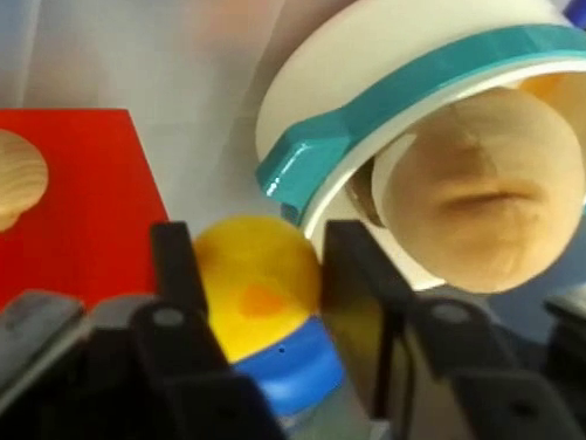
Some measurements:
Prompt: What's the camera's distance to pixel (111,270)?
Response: Approx. 247 mm

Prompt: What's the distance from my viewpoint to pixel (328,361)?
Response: Approx. 471 mm

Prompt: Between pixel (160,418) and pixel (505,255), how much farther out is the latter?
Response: Approx. 145 mm

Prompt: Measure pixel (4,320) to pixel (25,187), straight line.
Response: Approx. 118 mm

